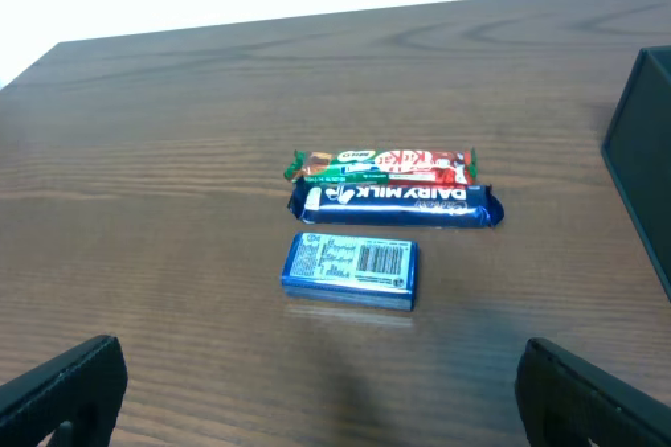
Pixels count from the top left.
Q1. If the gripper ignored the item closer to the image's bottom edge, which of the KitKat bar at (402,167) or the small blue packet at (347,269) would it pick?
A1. The KitKat bar.

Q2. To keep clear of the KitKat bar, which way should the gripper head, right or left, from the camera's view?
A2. Left.

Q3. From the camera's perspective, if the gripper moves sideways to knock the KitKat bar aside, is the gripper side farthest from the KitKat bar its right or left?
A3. Left.

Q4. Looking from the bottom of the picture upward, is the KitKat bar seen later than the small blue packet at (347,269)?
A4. Yes.

